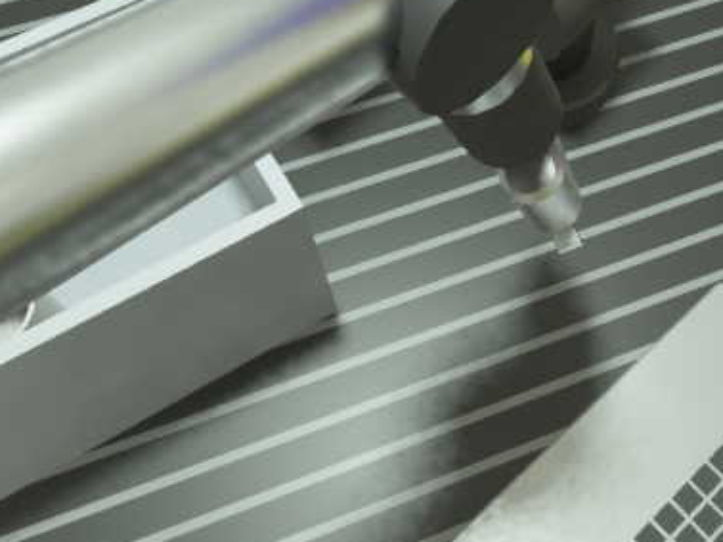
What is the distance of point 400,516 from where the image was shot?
65.1 cm

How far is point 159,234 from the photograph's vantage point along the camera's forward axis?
2.463 ft

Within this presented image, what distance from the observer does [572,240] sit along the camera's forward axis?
499mm

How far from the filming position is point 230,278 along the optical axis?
588 mm

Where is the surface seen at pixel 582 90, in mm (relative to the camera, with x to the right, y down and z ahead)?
(176, -144, 730)

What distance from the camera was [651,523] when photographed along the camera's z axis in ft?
2.026

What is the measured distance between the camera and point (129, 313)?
0.562 m

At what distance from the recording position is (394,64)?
1.040 ft

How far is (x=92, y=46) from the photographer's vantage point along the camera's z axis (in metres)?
0.260

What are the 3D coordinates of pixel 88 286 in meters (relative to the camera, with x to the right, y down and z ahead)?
(-0.198, 0.010, 0.739)

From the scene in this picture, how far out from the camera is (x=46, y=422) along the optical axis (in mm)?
624
